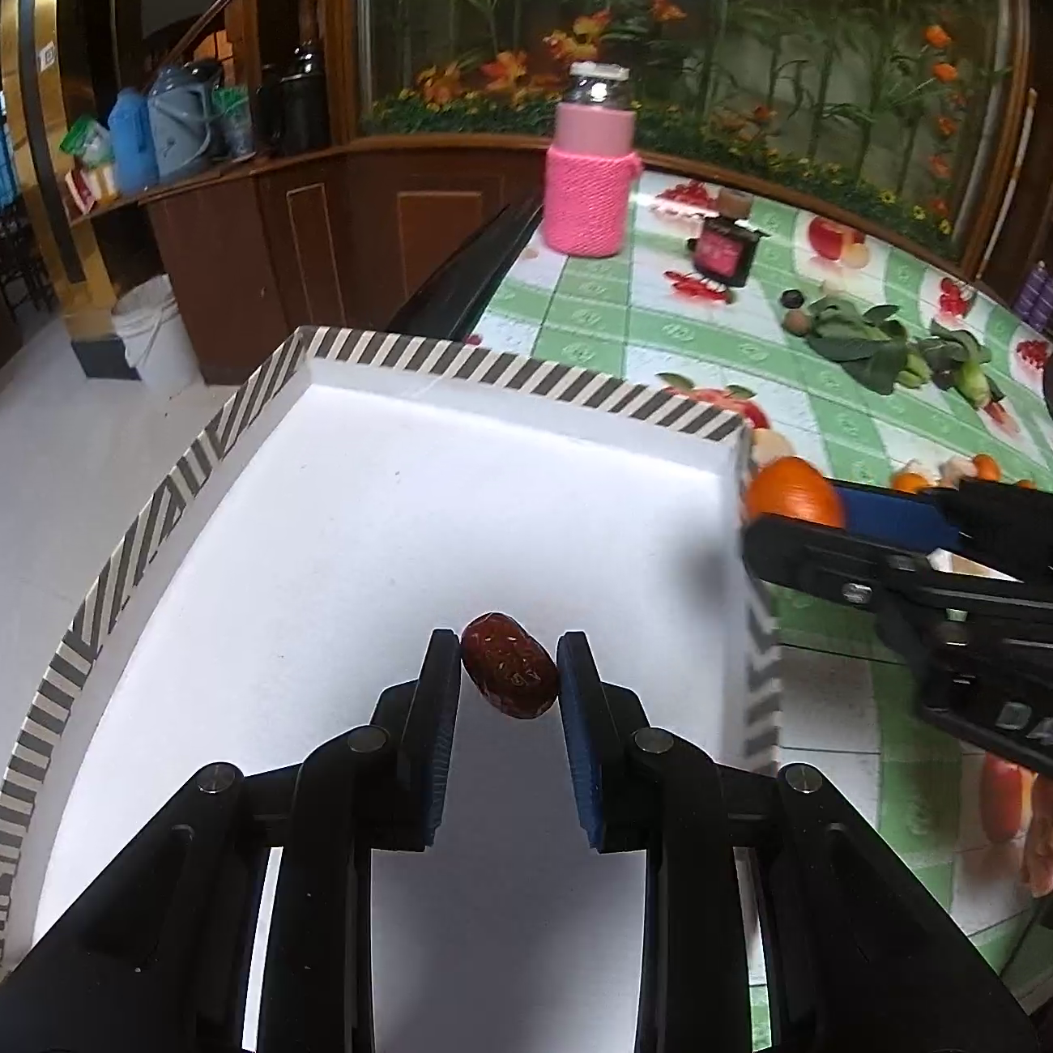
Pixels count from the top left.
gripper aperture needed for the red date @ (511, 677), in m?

roughly 0.019m

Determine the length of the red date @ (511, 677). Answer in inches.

roughly 1.2in

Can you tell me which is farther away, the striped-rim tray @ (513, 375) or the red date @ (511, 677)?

the striped-rim tray

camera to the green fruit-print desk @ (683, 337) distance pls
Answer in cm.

roughly 32.6cm

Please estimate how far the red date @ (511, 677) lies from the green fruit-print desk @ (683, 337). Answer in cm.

roughly 30.2cm

